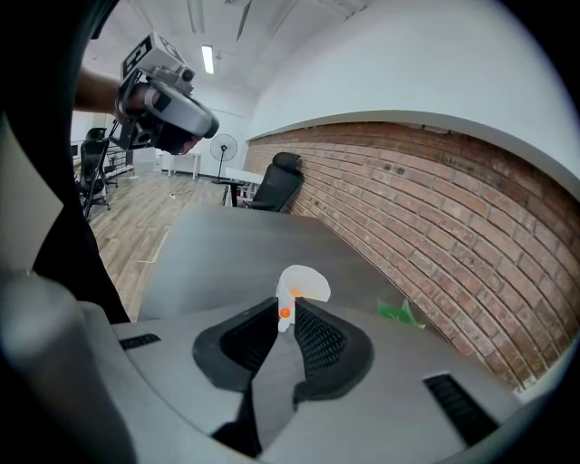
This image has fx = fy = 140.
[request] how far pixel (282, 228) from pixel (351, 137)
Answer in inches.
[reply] 28.0 inches
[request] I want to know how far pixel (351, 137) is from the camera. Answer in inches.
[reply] 27.9 inches
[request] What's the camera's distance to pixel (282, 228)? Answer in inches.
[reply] 24.5 inches
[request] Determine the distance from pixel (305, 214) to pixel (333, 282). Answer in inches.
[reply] 28.5 inches
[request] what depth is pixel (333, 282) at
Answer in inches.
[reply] 16.1 inches
